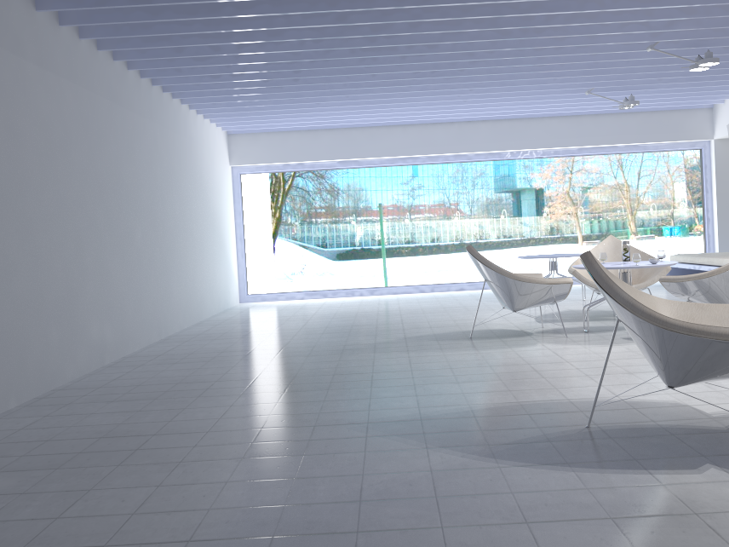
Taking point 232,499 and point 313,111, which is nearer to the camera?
point 232,499

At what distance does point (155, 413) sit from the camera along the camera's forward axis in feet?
13.2

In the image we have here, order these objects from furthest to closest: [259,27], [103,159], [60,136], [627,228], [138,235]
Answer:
[627,228] → [138,235] → [103,159] → [259,27] → [60,136]

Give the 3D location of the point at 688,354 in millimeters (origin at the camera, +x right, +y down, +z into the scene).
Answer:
(1196, 300, 2760)

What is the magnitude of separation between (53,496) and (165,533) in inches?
26.4

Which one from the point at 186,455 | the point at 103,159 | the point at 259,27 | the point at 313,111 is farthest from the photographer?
the point at 313,111

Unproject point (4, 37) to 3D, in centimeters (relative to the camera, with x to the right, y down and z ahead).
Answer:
(-213, -140, 452)

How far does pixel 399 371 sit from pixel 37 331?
7.46ft

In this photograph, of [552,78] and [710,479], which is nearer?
[710,479]

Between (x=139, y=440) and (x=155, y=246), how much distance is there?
157 inches

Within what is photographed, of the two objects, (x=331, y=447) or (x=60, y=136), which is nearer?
(x=331, y=447)

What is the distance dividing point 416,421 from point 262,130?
26.3 feet

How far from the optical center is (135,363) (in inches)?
230

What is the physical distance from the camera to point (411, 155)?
10854 mm

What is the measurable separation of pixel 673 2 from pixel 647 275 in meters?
2.55

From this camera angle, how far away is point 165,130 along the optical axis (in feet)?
25.5

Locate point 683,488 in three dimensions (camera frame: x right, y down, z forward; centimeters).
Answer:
(103, 70, 243)

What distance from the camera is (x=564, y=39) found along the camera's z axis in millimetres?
6568

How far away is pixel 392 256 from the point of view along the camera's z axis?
41.7 ft

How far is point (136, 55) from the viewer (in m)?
6.33

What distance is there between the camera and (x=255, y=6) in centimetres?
525

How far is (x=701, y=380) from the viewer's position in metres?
2.86

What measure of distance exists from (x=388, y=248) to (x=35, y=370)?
842cm
